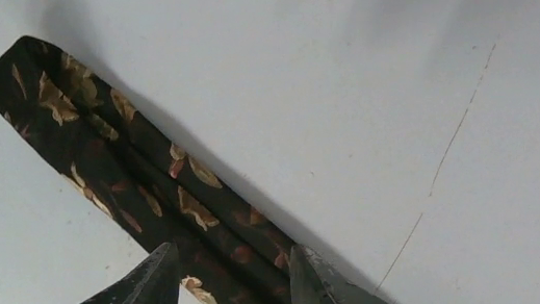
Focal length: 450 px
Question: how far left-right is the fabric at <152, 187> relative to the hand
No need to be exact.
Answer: Close to 4 cm left.

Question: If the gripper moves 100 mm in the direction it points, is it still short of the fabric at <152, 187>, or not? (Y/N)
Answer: N.

